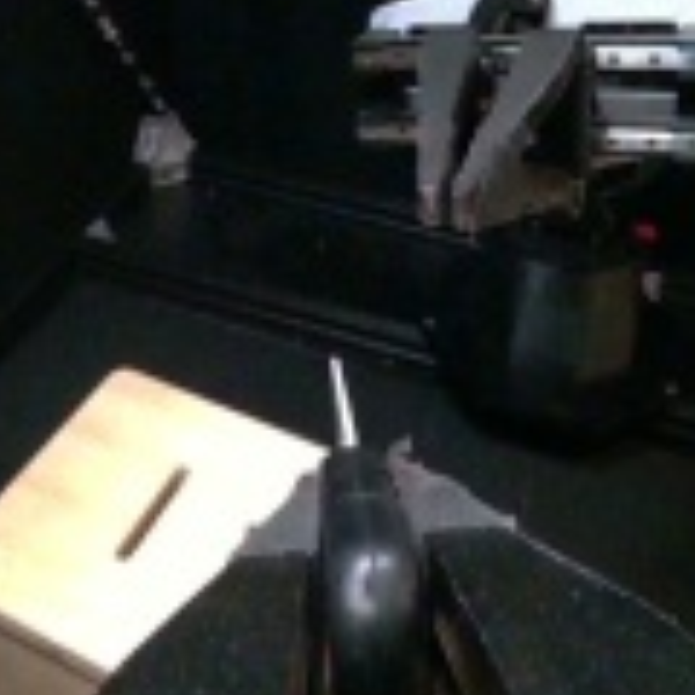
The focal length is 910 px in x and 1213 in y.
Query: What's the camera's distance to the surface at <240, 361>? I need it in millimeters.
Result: 634 mm
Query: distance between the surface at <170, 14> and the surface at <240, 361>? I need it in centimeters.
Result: 28.6 cm
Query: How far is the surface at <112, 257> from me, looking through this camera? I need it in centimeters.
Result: 69.9 cm
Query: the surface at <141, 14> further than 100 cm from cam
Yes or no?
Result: No
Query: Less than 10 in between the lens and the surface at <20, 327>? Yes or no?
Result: No
